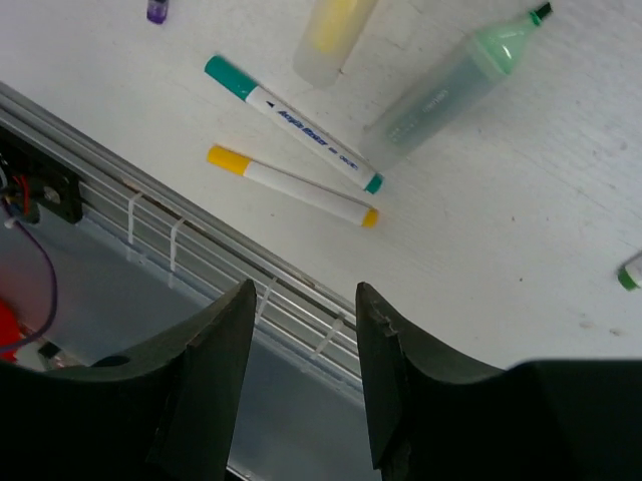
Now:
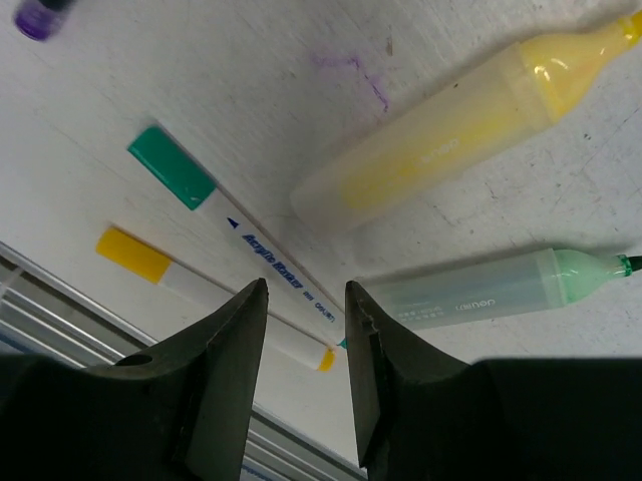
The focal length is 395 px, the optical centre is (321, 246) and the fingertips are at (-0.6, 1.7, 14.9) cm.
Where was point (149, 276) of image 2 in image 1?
[238, 171]
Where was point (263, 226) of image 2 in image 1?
[292, 107]
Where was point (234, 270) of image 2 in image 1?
[289, 154]
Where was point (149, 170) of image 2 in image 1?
[217, 81]
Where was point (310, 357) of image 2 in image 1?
[353, 214]
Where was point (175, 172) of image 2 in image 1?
[231, 79]
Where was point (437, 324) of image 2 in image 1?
[421, 140]
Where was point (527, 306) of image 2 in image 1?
[474, 88]
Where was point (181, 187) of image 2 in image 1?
[234, 86]
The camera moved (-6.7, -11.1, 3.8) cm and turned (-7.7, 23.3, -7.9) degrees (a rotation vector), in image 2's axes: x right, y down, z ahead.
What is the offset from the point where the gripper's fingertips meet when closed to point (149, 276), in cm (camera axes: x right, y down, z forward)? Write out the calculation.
Same point in image 1: (238, 171)
Lens distortion: small
Corrected for the turn = (238, 171) rotated by (7.7, -23.3, 7.9) degrees = (54, 66)
Parallax in y = 66 - 276 = -210 px
Pixels from centre = 66 - 246 = -180 px
Depth = (focal length × move down - pixels from centre × move ahead) / parallax = (395 × (-11.1) - (-180) × 3.8) / (-210) = (-4384.5 - (-684)) / (-210) = -3700.5 / (-210) = 17.6 cm
Right of the camera = (x - centre x) × depth / focal length = (149 - 321) × 17.6 / 395 = -7.7 cm
Down from the camera = (y - centre y) × depth / focal length = (276 - 246) × 17.6 / 395 = 1.3 cm
Offset = (right, down, depth) - fingertips = (-7.7, 1.3, 17.6) - (-0.6, 1.7, 14.9) = (-7.1, -0.4, 2.7) cm
If I closed now, would that point be between the fingertips? no
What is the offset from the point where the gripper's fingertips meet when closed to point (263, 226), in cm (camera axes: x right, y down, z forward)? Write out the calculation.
Same point in image 1: (292, 107)
Lens distortion: small
Corrected for the turn = (292, 107) rotated by (7.7, -23.3, 7.9) degrees = (136, 7)
Parallax in y = 7 - 226 = -219 px
Pixels from centre = 7 - 246 = -239 px
Depth = (focal length × move down - pixels from centre × move ahead) / parallax = (395 × (-11.1) - (-239) × 3.8) / (-219) = (-4384.5 - (-908.2)) / (-219) = -3476.3 / (-219) = 15.9 cm
Right of the camera = (x - centre x) × depth / focal length = (263 - 321) × 15.9 / 395 = -2.3 cm
Down from the camera = (y - centre y) × depth / focal length = (226 - 246) × 15.9 / 395 = -0.8 cm
Offset = (right, down, depth) - fingertips = (-2.3, -0.8, 15.9) - (-0.6, 1.7, 14.9) = (-1.7, -2.5, 1.0) cm
If I closed now, would that point be between the fingertips? no
